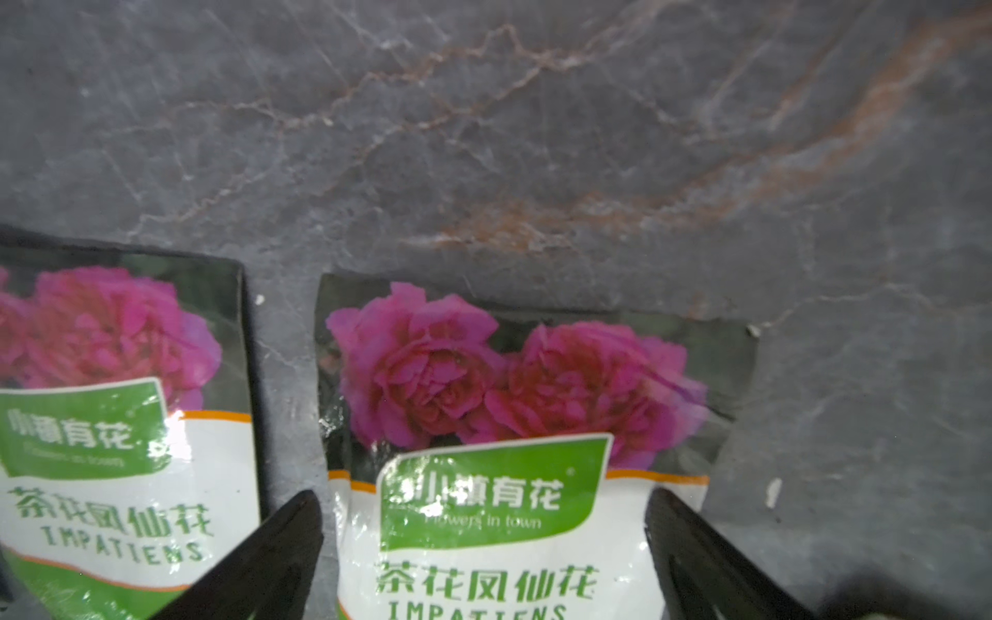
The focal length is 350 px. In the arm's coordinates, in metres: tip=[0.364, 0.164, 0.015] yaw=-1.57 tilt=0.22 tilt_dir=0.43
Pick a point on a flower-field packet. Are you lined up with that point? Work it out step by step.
Flower-field packet: at (508, 424)
Spot straight below the gripper: (488, 506)
Error right in the picture ≈ 0.005 m
Error up in the picture ≈ 0.027 m
Picture right, in the arm's axes = (cos(yaw), sin(yaw)) = (cos(-1.57), sin(-1.57)) = (0.001, -1.000)
Picture up, in the arm's axes = (-sin(yaw), cos(yaw)) = (1.000, 0.001)
Move = error right × picture right + error up × picture up = 0.005 × (0.001, -1.000) + 0.027 × (1.000, 0.001) = (0.027, -0.005) m
New position = tip + move = (0.364, 0.164) + (0.027, -0.005) = (0.391, 0.159) m
Length of the move = √(0.027² + (-0.005)²) = 0.027 m
Lined up (within 0.02 m)? 0.027 ≥ 0.02, so no
